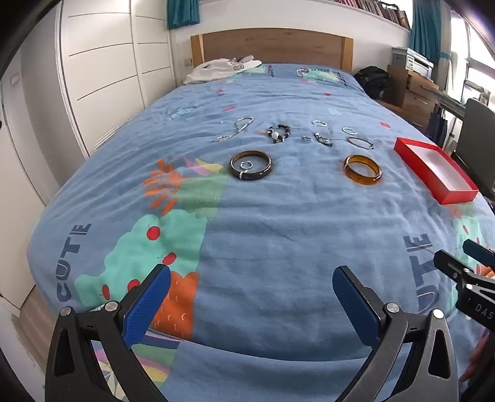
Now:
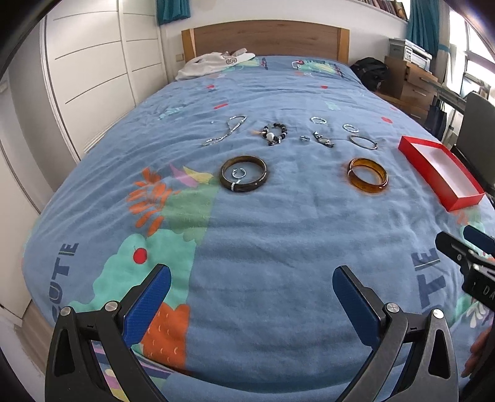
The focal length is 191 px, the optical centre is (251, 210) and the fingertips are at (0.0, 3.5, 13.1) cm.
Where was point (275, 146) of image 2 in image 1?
[279, 143]
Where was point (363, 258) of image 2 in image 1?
[358, 236]
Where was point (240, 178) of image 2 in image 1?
[248, 169]
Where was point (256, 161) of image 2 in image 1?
[262, 156]
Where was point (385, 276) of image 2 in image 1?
[378, 254]
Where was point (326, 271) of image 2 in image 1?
[324, 245]
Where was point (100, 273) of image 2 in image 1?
[112, 249]
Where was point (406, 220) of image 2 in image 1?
[399, 208]
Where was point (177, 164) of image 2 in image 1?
[190, 156]
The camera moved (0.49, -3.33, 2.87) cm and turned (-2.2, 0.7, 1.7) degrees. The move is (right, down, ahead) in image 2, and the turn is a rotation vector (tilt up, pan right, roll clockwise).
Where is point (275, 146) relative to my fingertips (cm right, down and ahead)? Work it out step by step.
Same point in image 1: (279, 143)
Lens distortion: too large to triangulate
Estimated depth ≈ 33.3 cm
Right of the camera ≈ 4.4 cm
Down from the camera ≈ -11.8 cm
From the fingertips = (right, down, depth) − fingertips = (4.4, -11.8, 33.3) − (0.0, 3.5, 13.1) = (4.4, -15.3, 20.2) cm
Between the fingers? no
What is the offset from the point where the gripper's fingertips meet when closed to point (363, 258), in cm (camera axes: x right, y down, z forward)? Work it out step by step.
Same point in image 1: (358, 236)
Lens distortion: too large to triangulate
Estimated depth ≈ 18.5 cm
Right of the camera ≈ 12.8 cm
Down from the camera ≈ 5.4 cm
From the fingertips = (right, down, depth) − fingertips = (12.8, 5.4, 18.5) − (0.0, 3.5, 13.1) = (12.8, 1.9, 5.4) cm
Between the fingers? no
